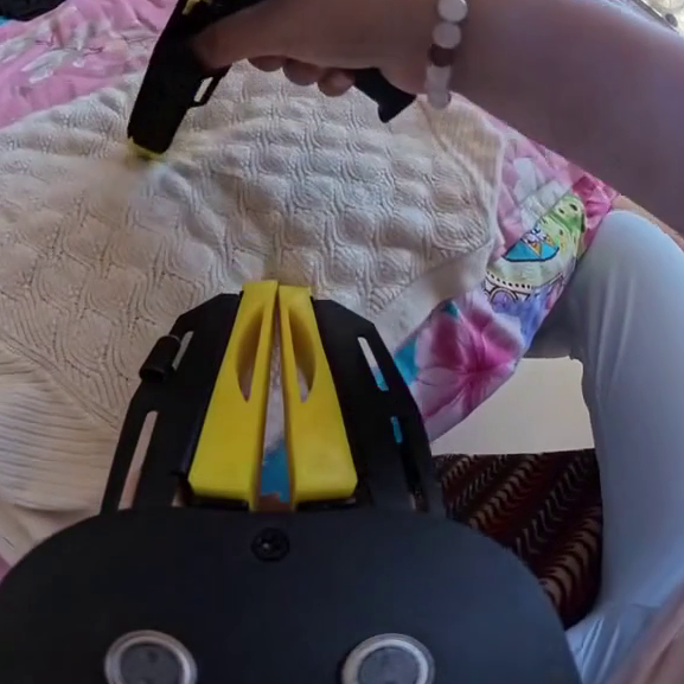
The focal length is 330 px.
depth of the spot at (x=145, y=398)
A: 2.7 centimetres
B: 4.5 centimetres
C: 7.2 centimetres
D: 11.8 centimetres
C: 7.2 centimetres
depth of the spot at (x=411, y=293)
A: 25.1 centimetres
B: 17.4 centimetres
A: 25.1 centimetres
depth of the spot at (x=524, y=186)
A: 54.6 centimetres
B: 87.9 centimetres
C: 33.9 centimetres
C: 33.9 centimetres
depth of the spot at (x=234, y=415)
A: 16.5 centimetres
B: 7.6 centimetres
B: 7.6 centimetres
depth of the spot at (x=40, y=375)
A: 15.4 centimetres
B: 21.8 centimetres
A: 15.4 centimetres
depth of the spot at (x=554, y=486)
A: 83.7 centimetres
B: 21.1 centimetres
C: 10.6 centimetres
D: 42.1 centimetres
D: 42.1 centimetres
